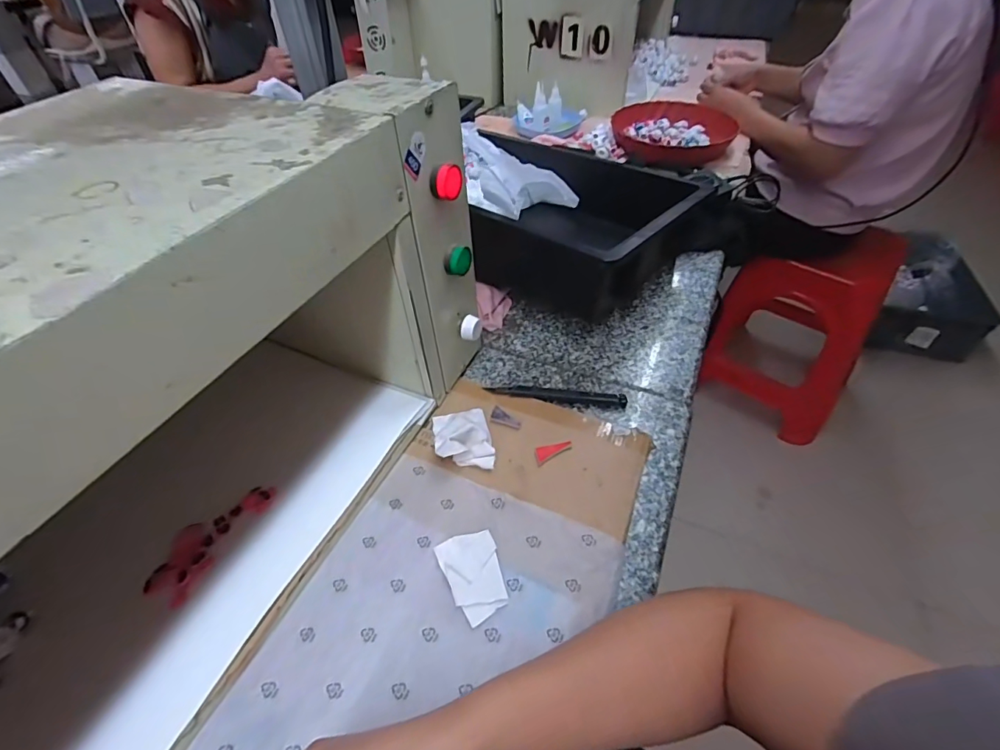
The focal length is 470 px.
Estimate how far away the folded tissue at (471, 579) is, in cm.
37.2
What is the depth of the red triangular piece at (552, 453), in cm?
45.1
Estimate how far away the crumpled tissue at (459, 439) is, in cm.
45.3
